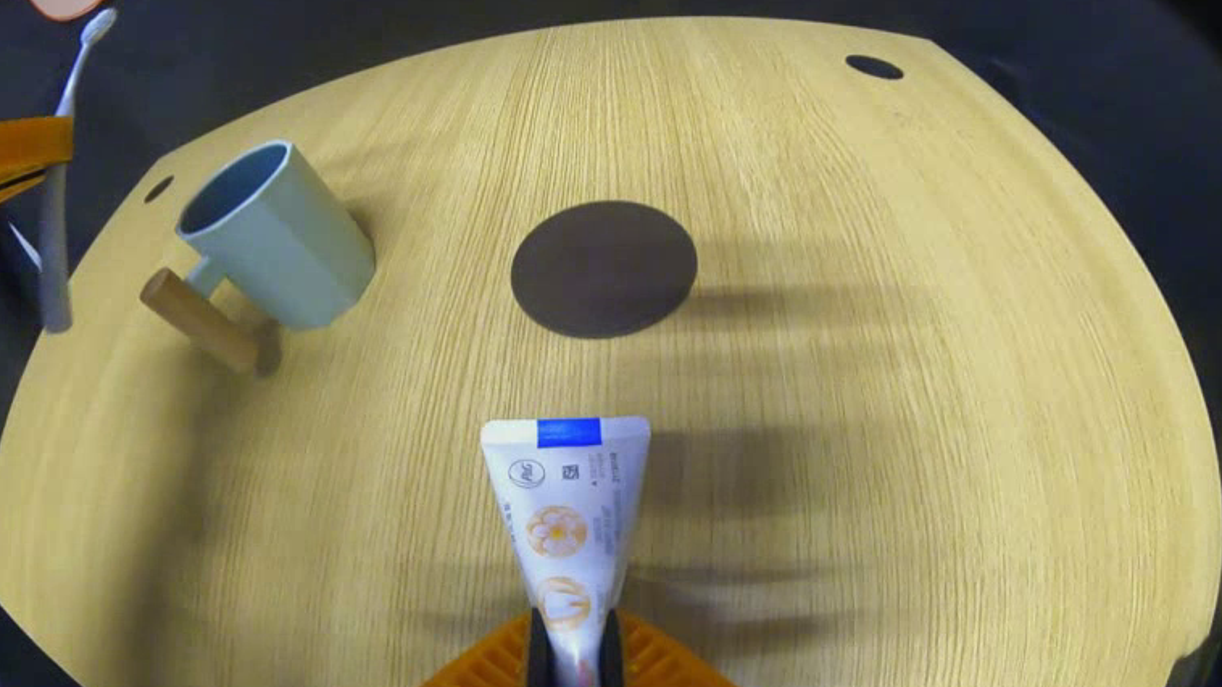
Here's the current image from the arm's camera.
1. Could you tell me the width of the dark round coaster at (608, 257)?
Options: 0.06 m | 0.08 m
0.08 m
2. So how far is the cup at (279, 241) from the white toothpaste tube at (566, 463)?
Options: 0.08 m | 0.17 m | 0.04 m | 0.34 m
0.17 m
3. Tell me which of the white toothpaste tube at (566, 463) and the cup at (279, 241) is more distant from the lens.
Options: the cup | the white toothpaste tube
the cup
